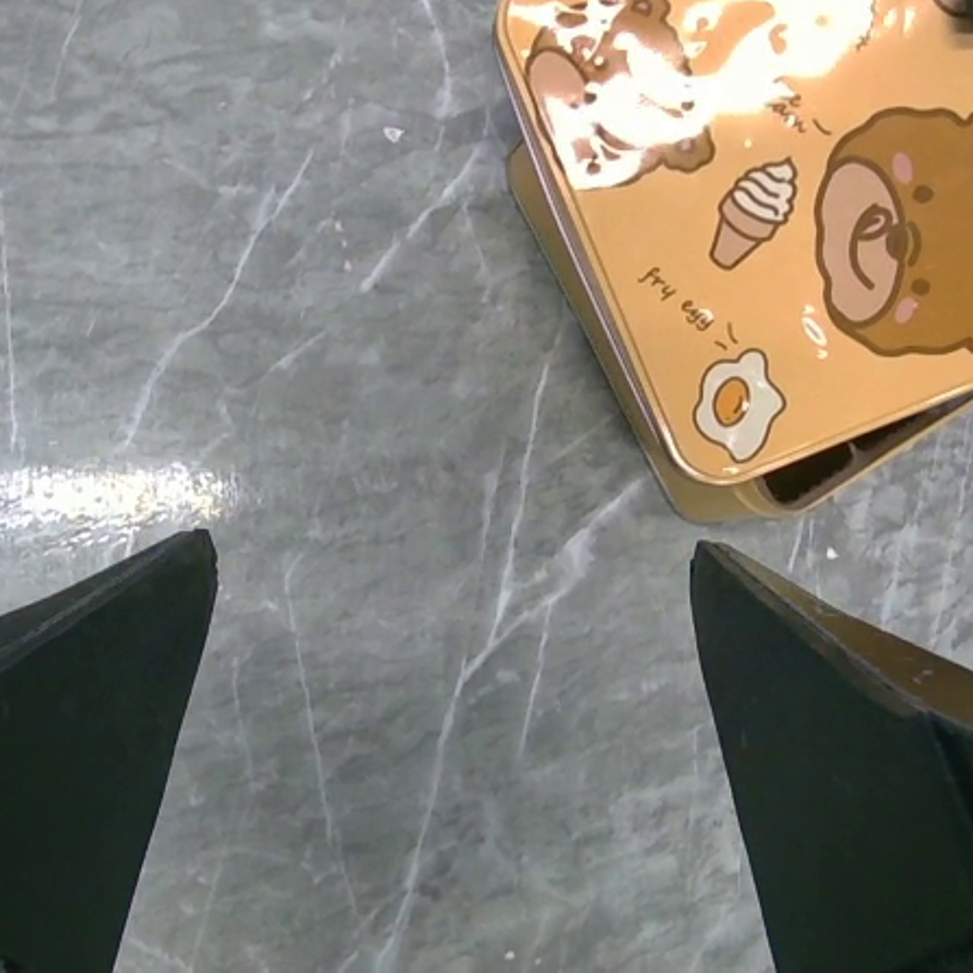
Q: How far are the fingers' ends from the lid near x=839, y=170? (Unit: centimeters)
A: 20.0 cm
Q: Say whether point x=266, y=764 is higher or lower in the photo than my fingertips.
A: lower
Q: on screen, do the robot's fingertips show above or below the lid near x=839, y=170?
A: below
